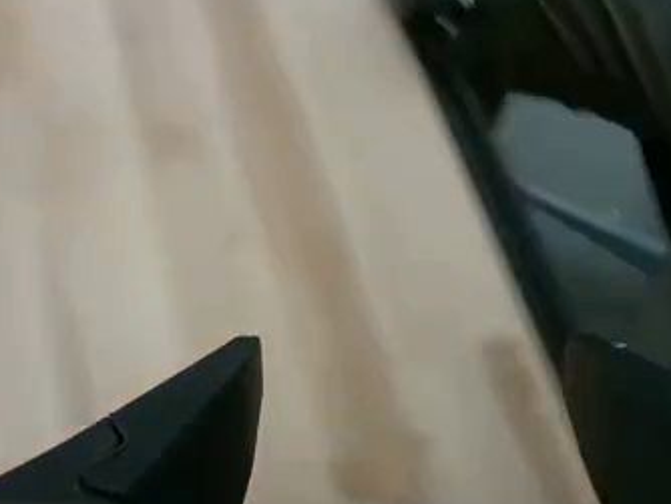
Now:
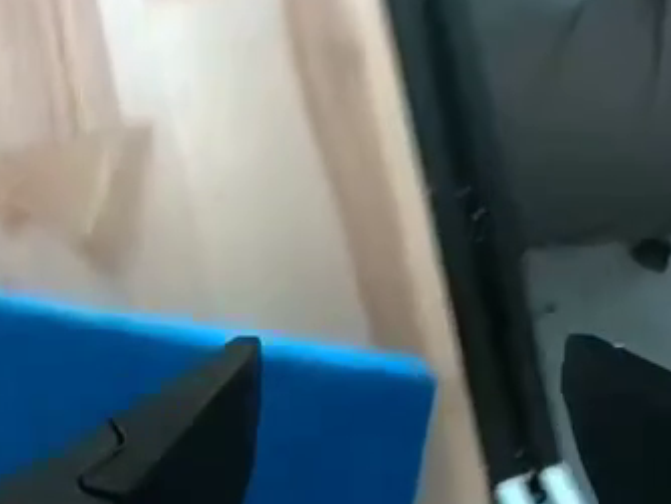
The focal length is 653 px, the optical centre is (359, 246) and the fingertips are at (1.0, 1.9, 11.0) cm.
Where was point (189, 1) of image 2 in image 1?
[436, 364]
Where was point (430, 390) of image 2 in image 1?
out of view
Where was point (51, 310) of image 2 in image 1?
out of view
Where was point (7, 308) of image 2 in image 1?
out of view
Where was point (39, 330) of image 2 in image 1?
out of view
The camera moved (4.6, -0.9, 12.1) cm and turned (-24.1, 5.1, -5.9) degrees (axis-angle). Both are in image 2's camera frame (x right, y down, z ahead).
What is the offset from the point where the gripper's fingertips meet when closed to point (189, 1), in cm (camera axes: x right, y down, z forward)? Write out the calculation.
Match in image 1: (436, 364)
Lens distortion: small
With the camera's turn undone = (436, 364) rotated by (24.1, -5.1, 5.9) degrees = (379, 90)
Parallax in x = 379 − 189 = 190 px
Pixels from centre = 379 − 359 = 20 px
Depth = (focal length × move right − pixels from centre × move ahead) / parallax = (653 × 4.6 − 20 × 12.1) / 190 = (3003.8 − 242) / 190 = 2761.8 / 190 = 14.5 cm
Right of the camera = (x − centre x) × depth / focal length = (189 − 359) × 14.5 / 653 = -3.8 cm
Down from the camera = (y − centre y) × depth / focal length = (1 − 246) × 14.5 / 653 = -5.4 cm
From the fingertips = (right, down, depth) − fingertips = (-3.8, -5.4, 14.5) − (1.0, 1.9, 11.0) = (-4.8, -7.3, 3.5) cm
Between the fingers? no
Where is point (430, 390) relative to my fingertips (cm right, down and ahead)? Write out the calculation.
Match in image 1: out of view, so can't triangulate
Depth by eye ≈ 14.2 cm
Right of the camera = (x − centre x) × depth / focal length = (430 − 359) × 14.2 / 653 = 1.5 cm
Down from the camera = (y − centre y) × depth / focal length = (390 − 246) × 14.2 / 653 = 3.1 cm
From the fingertips = (right, down, depth) − fingertips = (1.5, 3.1, 14.2) − (1.0, 1.9, 11.0) = (0.5, 1.2, 3.2) cm
Between the fingers? no
